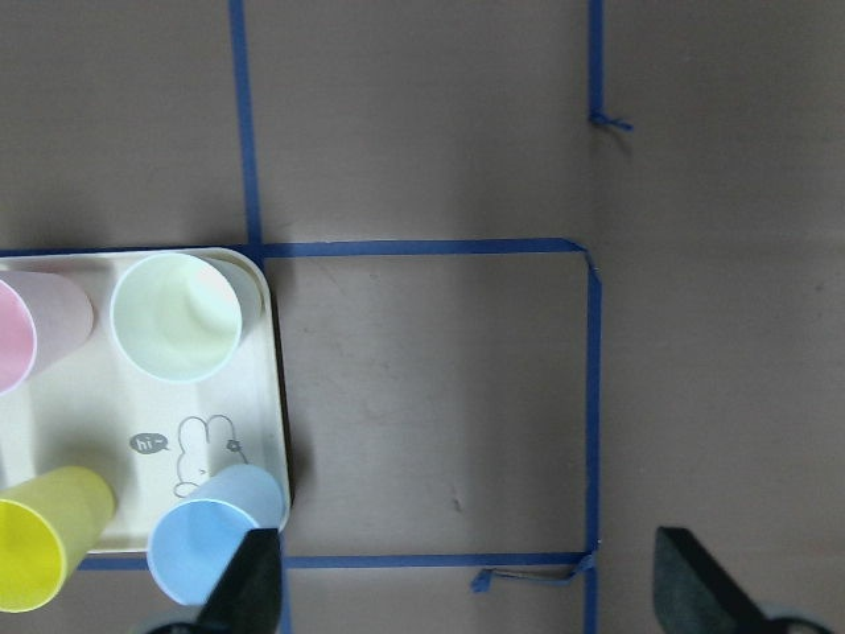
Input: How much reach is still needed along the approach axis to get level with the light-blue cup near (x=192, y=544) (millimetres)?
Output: 247
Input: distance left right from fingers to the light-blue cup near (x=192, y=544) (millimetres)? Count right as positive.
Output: -175
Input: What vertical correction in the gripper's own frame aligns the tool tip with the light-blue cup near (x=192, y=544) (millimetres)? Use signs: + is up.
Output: -126
